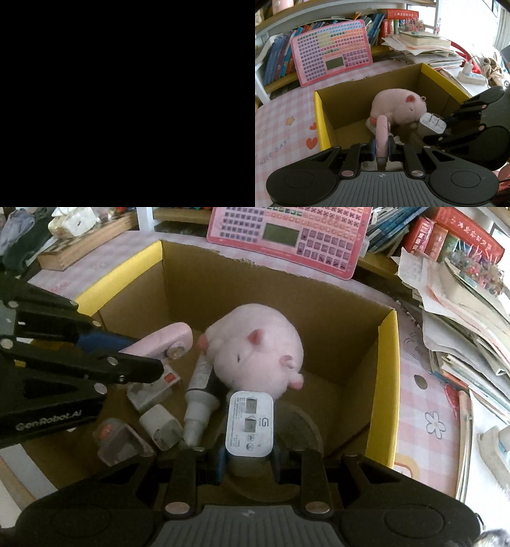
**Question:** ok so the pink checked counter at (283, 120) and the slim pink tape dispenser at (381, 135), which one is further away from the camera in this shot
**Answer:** pink checked counter

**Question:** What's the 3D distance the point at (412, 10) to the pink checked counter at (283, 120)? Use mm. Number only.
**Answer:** 971

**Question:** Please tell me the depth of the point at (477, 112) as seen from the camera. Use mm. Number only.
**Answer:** 126

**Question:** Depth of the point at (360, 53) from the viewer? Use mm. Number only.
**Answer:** 446

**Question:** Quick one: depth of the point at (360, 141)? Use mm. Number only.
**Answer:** 246

